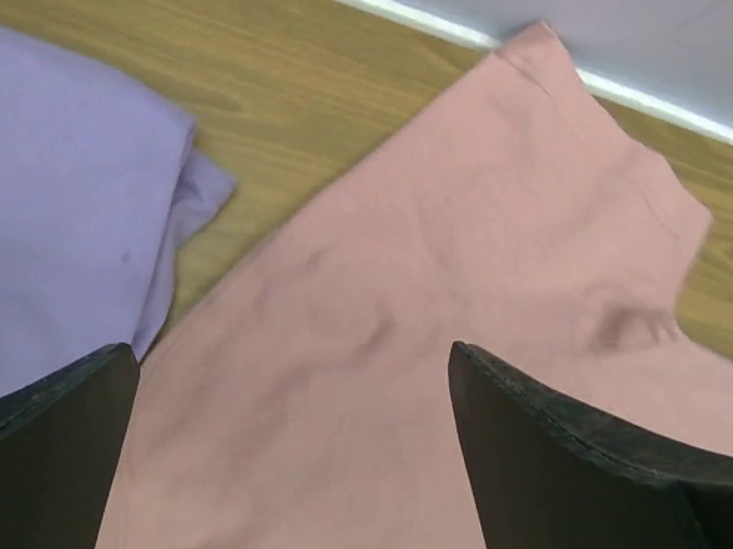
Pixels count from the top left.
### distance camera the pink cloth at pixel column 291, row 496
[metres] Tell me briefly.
Roughly 0.29 m from the viewpoint.

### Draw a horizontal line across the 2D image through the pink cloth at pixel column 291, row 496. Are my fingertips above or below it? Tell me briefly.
The fingertips appear above the pink cloth at pixel column 291, row 496 in the 2D image.

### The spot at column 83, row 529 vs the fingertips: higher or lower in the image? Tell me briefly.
In the image, the spot at column 83, row 529 appears lower than the fingertips.

